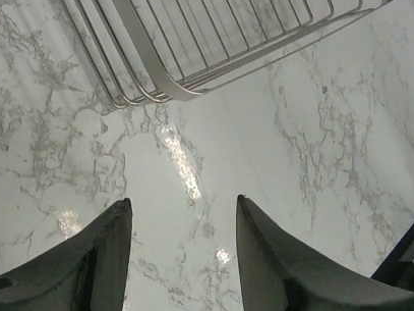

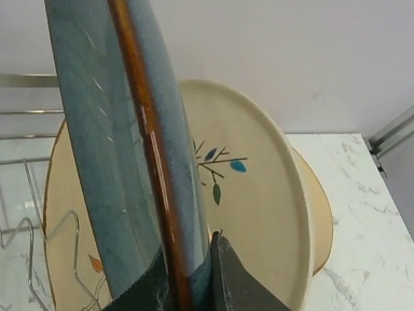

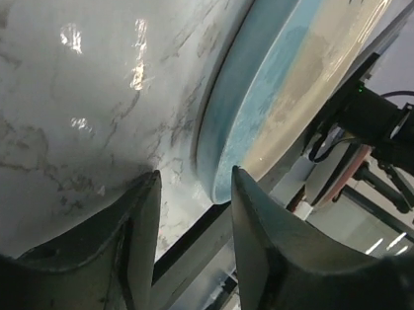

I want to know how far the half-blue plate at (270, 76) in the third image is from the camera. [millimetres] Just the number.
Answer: 185
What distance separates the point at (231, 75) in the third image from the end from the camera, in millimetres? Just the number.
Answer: 398
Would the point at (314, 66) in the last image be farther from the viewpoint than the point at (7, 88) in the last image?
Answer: yep
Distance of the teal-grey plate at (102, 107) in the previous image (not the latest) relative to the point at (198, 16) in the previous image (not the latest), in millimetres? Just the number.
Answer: 212
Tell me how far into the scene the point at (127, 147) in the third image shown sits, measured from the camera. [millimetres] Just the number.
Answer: 121
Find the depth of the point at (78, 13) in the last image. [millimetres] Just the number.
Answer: 70
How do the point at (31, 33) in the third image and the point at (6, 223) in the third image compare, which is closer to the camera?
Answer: point at (31, 33) in the third image
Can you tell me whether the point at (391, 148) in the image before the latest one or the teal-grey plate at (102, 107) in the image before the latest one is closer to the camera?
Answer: teal-grey plate at (102, 107) in the image before the latest one
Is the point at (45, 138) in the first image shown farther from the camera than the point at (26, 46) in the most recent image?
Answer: yep
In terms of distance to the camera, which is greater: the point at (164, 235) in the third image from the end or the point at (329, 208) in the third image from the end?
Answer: point at (329, 208) in the third image from the end
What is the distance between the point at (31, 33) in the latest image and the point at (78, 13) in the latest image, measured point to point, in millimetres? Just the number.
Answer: 10
